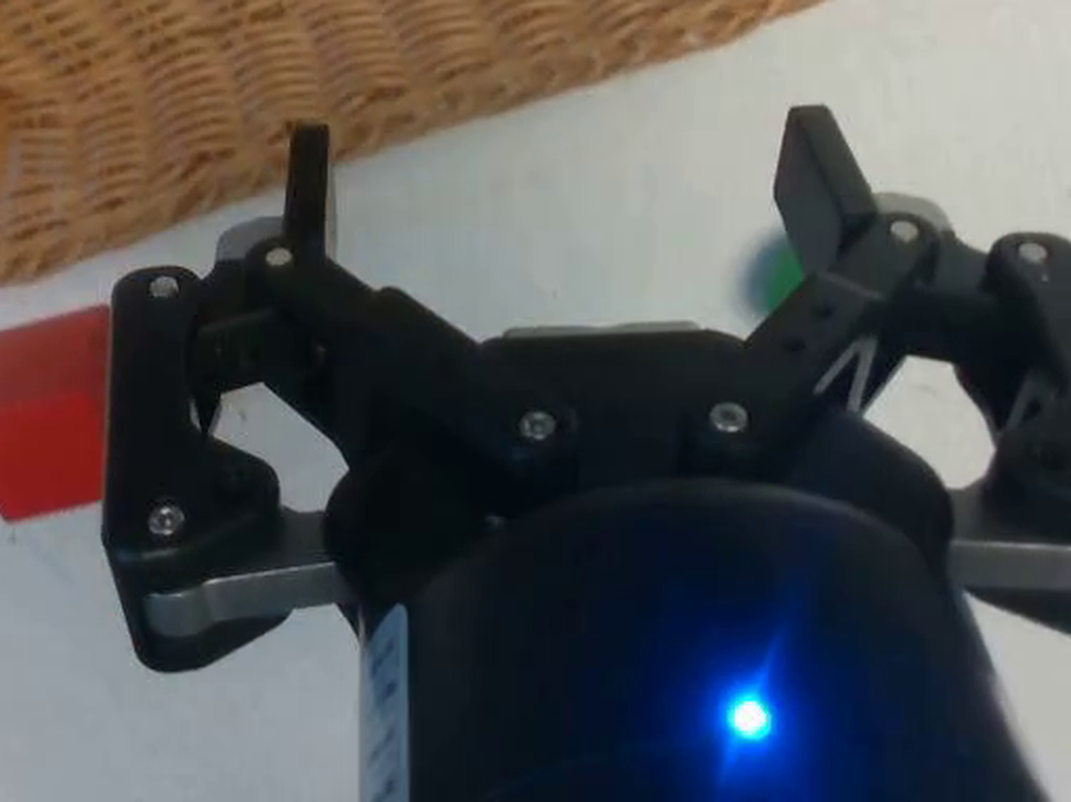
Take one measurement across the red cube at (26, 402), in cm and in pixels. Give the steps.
True size: about 6.7 cm
Opposite edges: (26, 324), (26, 517)
Size in pixels = 517 - 324 = 193 px
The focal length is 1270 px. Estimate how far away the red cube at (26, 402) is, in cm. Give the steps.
Distance from the camera = focal length * true size / size in pixels = 1270 * 6.7 / 193 = 44.1 cm
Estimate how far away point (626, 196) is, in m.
0.431
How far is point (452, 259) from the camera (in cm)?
44.3
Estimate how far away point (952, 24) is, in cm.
40.0
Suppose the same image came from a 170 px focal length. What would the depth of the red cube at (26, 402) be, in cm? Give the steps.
Distance from the camera = focal length * true size / size in pixels = 170 * 6.7 / 193 = 5.9 cm
